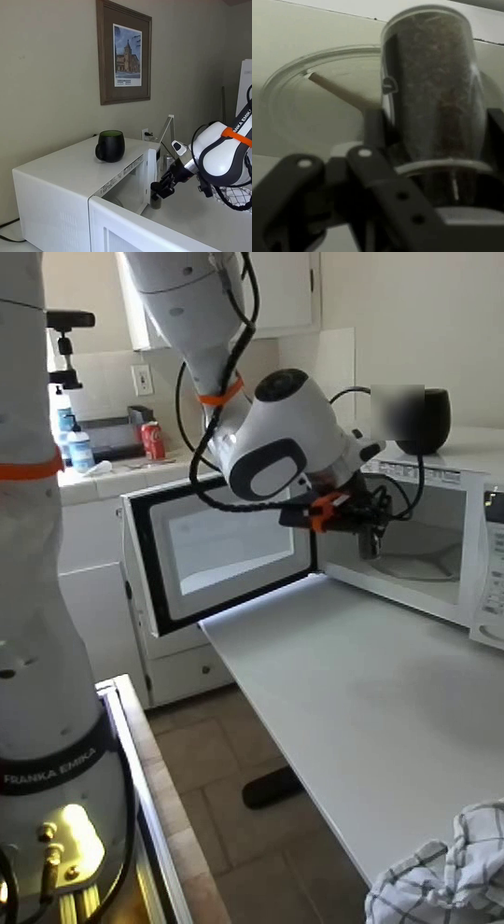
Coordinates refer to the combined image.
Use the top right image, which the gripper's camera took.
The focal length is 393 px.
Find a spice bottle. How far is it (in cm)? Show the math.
Location: (433, 73)
Endpoints: (384, 112), (483, 102)
Size in pixels = sqrt((483 - 384)**2 + (112 - 102)**2) = 100 px
Real size ~ 3.9 cm
Distance from the camera = focal length * real size / size in pixels = 393 * 3.9 / 100 = 15.3 cm
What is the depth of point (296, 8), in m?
0.325
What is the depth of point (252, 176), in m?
0.582
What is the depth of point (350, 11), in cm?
33.0
